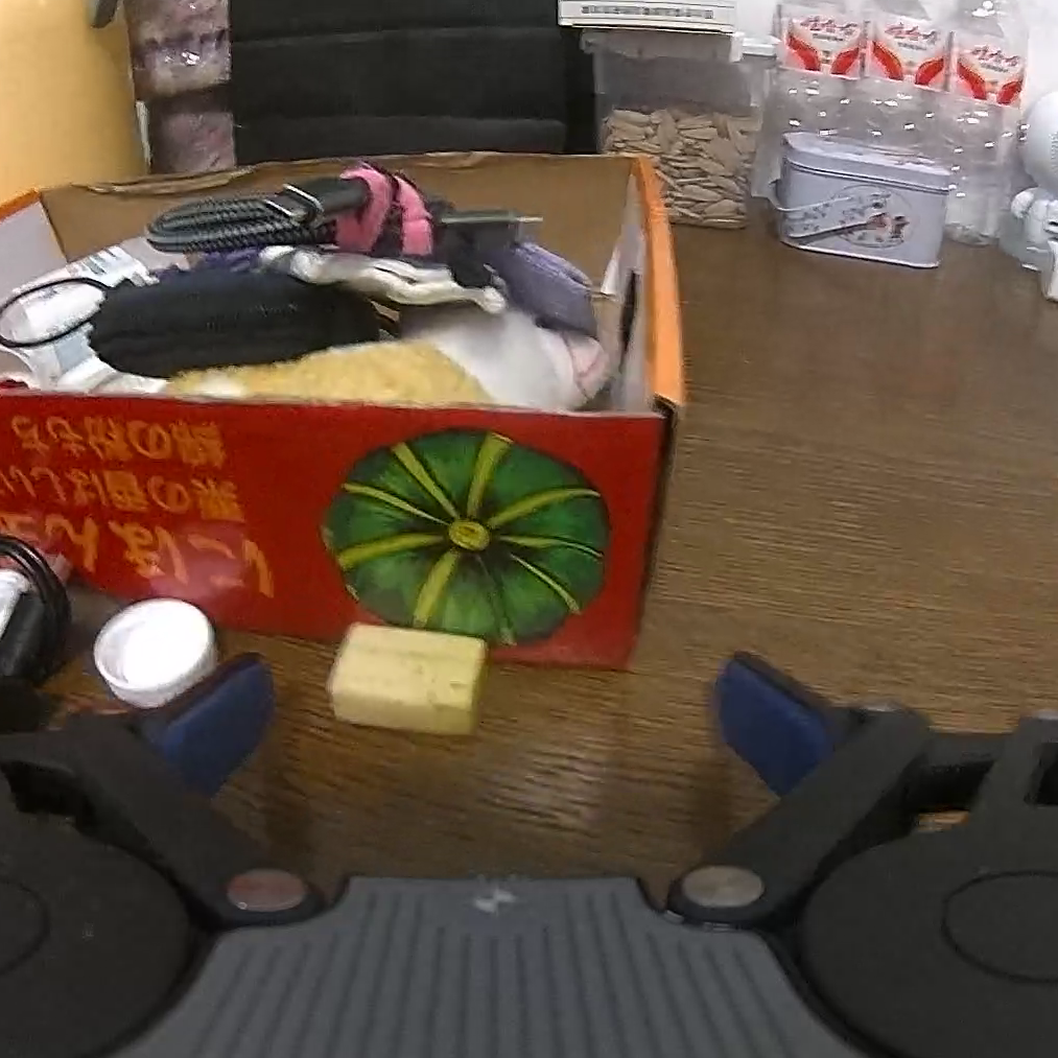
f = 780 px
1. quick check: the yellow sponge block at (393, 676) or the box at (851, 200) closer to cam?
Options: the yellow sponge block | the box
the yellow sponge block
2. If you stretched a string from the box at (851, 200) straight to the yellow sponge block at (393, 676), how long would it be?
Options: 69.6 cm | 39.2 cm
39.2 cm
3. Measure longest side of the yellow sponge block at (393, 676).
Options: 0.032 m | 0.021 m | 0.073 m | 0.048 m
0.032 m
